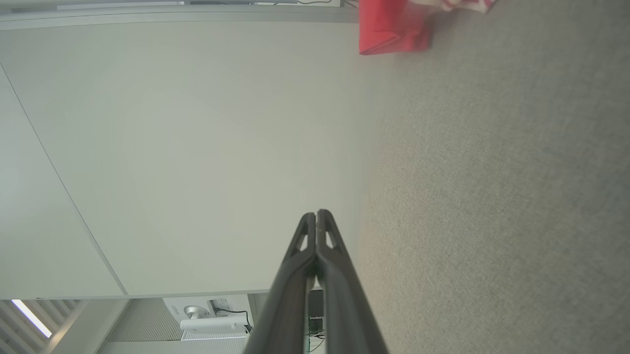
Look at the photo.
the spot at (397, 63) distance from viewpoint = 28.1 centimeters
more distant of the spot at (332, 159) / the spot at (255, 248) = the spot at (255, 248)
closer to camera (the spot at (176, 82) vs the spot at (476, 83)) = the spot at (476, 83)
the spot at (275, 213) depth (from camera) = 81.8 centimeters
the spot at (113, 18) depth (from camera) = 57.2 centimeters
